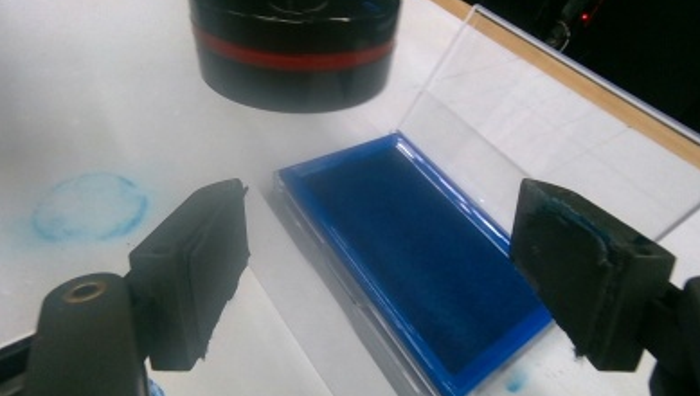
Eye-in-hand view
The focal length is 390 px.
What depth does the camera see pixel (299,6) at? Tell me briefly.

Pixel (299,6) appears at a camera distance of 99 mm.

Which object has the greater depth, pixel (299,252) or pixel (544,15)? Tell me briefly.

Of pixel (299,252) and pixel (544,15), the camera is farther from pixel (544,15).

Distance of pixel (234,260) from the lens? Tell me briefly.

Pixel (234,260) sits 90 mm from the camera.

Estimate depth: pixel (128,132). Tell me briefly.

In this image, the depth of pixel (128,132) is roughly 227 mm.

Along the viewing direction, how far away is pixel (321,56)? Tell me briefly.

The distance from the camera to pixel (321,56) is 84 mm.

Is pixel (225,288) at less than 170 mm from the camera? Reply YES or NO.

YES

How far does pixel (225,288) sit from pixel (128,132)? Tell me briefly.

Taking depth into account, pixel (128,132) and pixel (225,288) are 184 mm apart.

